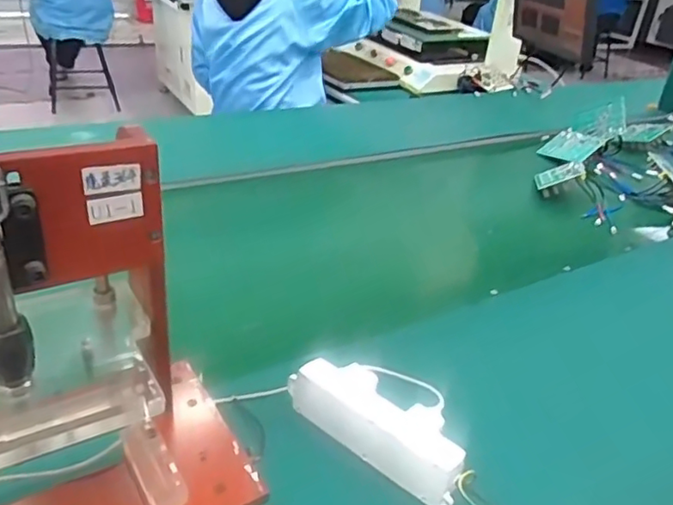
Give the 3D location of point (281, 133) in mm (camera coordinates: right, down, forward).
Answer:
(-157, -341, 1735)

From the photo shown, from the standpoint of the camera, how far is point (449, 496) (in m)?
0.487

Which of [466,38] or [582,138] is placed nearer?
[582,138]

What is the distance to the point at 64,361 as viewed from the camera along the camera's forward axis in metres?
0.402

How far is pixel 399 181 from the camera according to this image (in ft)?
5.316

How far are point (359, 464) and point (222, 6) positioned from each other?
140.5 cm

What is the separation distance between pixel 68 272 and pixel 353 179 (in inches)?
53.90

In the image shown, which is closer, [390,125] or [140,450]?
[140,450]

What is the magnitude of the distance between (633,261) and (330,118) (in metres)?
0.940

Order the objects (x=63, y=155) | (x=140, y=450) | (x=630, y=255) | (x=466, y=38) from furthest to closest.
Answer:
(x=466, y=38) > (x=630, y=255) > (x=140, y=450) > (x=63, y=155)

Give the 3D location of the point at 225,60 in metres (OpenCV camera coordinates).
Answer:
(-0.303, -0.525, 1.666)

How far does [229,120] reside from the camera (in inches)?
68.75

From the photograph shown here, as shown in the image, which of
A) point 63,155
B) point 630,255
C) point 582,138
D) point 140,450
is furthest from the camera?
point 582,138

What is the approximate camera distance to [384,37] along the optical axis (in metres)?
2.040

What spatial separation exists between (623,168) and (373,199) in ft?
2.135

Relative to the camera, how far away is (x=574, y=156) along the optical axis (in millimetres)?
1230

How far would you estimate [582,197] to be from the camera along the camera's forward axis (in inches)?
42.80

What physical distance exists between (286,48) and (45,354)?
4.458ft

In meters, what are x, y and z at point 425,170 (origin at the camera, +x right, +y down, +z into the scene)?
(0.238, -0.216, 1.583)

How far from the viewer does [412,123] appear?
1.621 m

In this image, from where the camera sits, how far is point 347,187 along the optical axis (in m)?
1.696

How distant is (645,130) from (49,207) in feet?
4.679

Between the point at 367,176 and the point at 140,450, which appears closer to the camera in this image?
the point at 140,450
